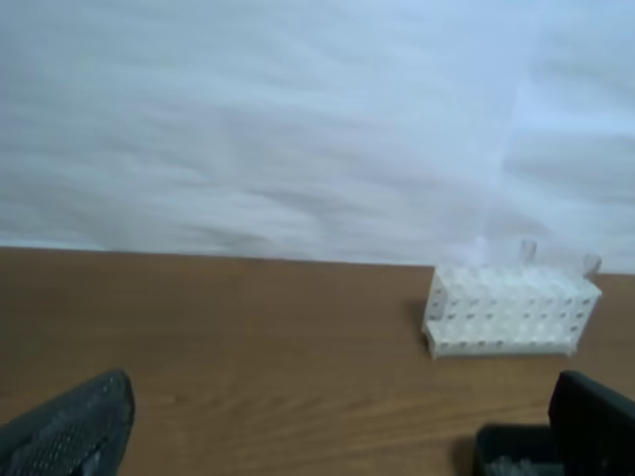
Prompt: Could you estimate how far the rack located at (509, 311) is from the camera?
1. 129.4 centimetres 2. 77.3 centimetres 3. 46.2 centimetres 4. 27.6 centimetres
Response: 3

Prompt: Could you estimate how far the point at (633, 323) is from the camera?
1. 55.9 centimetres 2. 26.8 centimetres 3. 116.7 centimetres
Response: 1

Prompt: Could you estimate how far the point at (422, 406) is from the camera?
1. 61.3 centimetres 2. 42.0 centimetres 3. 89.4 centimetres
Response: 2

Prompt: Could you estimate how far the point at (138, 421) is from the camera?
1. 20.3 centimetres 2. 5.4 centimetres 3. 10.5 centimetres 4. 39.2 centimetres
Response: 4

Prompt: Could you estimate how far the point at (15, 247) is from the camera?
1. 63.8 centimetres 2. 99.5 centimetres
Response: 1

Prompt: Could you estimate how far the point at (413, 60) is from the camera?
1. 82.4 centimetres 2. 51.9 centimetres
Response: 2

